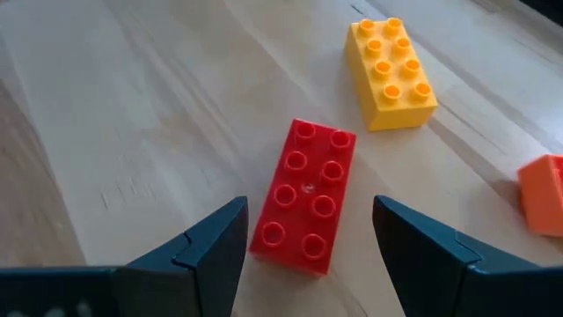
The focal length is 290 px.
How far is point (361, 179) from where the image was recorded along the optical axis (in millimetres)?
142

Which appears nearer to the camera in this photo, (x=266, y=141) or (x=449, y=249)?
(x=449, y=249)

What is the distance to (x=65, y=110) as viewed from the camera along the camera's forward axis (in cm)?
15.6

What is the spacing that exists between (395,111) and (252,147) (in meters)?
0.07

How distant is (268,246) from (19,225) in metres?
0.12

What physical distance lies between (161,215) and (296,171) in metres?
0.07

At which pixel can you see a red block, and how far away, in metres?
[306,195], 0.119 metres

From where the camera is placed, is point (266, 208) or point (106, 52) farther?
point (106, 52)

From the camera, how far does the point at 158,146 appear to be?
0.15 metres

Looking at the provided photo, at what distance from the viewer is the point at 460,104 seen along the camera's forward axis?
0.542 feet

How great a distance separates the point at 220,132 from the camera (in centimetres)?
15.2

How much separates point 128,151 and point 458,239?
14.7 cm

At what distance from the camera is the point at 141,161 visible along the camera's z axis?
5.64 inches

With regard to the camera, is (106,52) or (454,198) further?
(106,52)

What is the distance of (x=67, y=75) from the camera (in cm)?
16.8

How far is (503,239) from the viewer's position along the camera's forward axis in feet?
0.43

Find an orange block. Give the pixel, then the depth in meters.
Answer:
(542, 193), 0.127 meters

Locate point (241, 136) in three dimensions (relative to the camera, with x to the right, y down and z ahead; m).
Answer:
(-0.024, -0.012, 0.151)

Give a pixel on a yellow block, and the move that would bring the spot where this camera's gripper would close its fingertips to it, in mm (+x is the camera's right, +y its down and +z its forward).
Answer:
(391, 61), offset (46, -72, 45)

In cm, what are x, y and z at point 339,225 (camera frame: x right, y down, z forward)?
(2.5, 3.1, 13.1)
